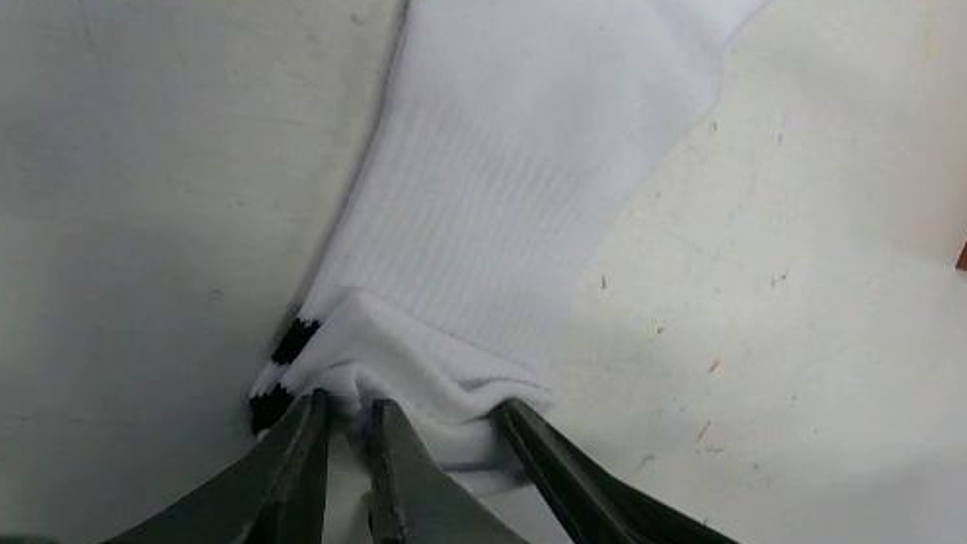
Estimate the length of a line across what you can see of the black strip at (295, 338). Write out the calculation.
Physical size ~ 1.1 cm
Edges: (276, 364), (308, 322)
Size in pixels = sqrt((308 - 276)**2 + (364 - 322)**2) = 53 px
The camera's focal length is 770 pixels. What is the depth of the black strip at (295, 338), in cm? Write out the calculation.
Distance from the camera = focal length * physical size / size in pixels = 770 * 1.1 / 53 = 16.0 cm
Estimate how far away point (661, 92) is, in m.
0.188
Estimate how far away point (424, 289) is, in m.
0.169
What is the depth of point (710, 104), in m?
0.201
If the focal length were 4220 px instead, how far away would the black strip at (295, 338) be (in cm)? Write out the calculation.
Distance from the camera = focal length * physical size / size in pixels = 4220 * 1.1 / 53 = 87.6 cm
